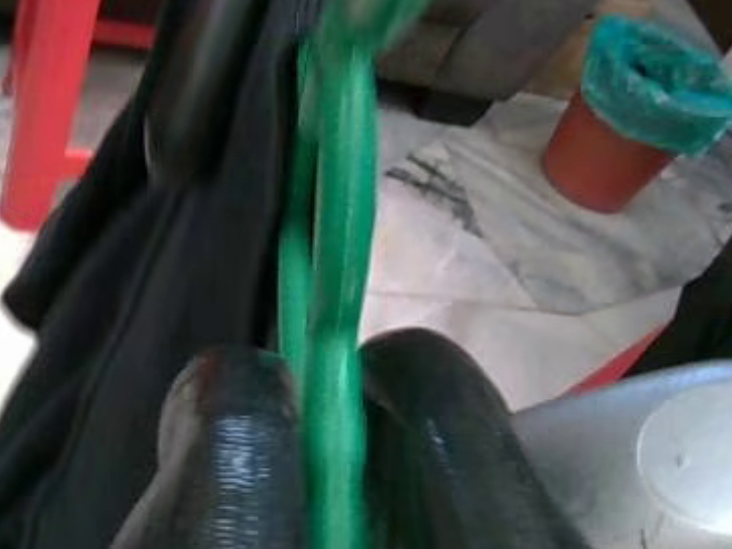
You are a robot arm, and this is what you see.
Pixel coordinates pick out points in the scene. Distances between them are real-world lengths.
Point 51,97 and point 319,73 are 99.8 centimetres apart.
From where the picture was taken, point 720,463 is about 25.9 centimetres away.
Between point 81,23 and point 319,73, the nearer to the camera turns out to be point 319,73.
The estimated depth of point 351,360 from the camera is 8.4 centimetres.
Between point 53,313 and point 51,97, the one that comes first in depth is point 53,313.
Point 49,184 lies at roughly 106.2 centimetres from the camera.
Between point 49,184 and point 53,313, the distance is 87.9 centimetres.
